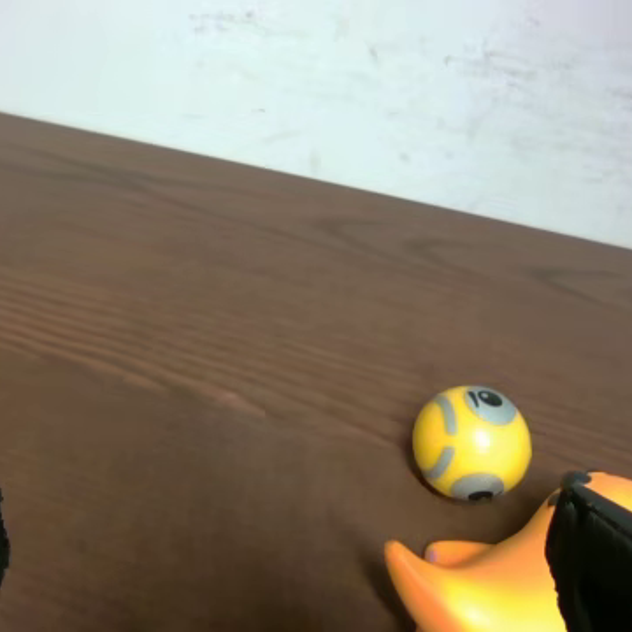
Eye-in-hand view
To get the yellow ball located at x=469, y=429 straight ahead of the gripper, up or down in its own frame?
Down
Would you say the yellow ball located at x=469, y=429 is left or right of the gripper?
Right
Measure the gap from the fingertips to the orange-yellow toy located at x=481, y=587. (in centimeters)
14.6 cm
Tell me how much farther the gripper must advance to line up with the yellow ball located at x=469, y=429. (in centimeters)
15.1 cm
